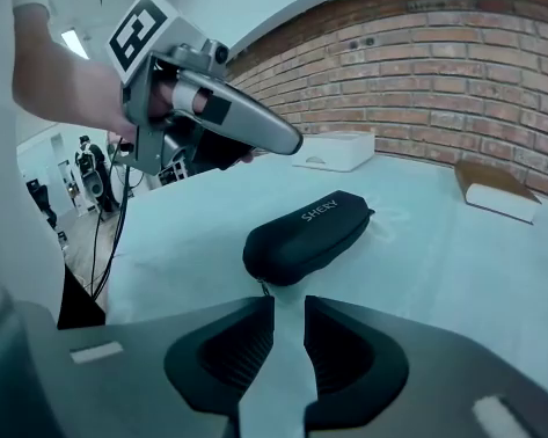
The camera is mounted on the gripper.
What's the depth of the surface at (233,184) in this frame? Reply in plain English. Looks like 46.8 cm.
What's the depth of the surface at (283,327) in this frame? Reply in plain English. Looks like 13.3 cm.
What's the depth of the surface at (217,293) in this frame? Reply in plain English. Looks like 17.3 cm.
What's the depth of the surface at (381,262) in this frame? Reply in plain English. Looks like 17.0 cm.
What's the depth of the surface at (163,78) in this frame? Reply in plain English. Looks like 9.9 cm.
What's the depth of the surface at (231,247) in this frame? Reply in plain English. Looks like 23.7 cm.
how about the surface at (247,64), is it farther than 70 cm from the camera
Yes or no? Yes
